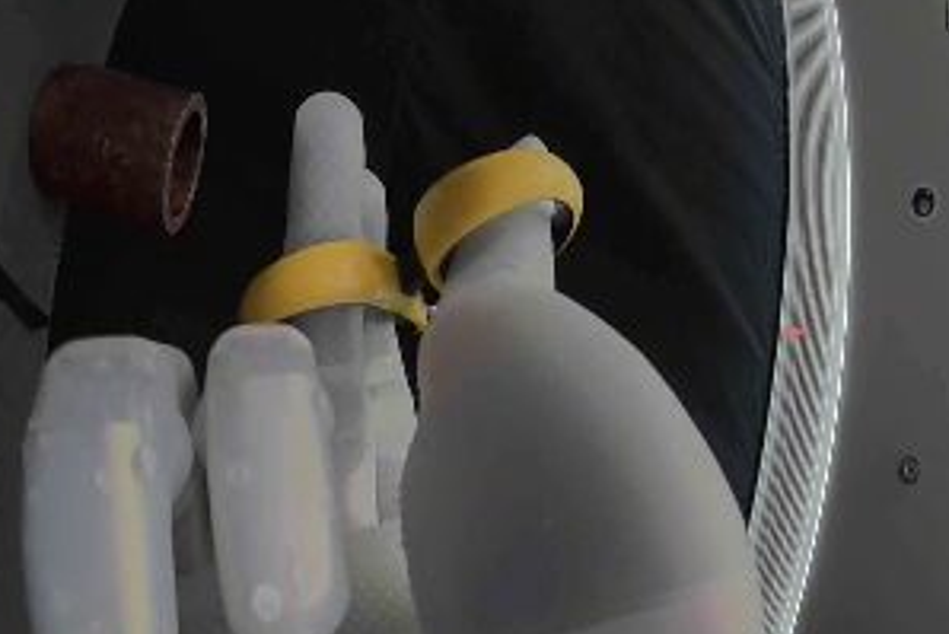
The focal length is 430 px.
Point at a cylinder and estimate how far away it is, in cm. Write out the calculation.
Position in the image: (119, 144)
Edge pixels: (98, 213), (133, 78)
Span in pixels = sqrt((133 - 98)^2 + (213 - 78)^2) = 139 px
Physical span ≈ 7.7 cm
Depth = focal length * physical span / span in pixels = 430 * 7.7 / 139 = 23.8 cm
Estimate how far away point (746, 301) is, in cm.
114.1
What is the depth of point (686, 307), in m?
1.03
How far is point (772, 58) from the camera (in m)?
1.18
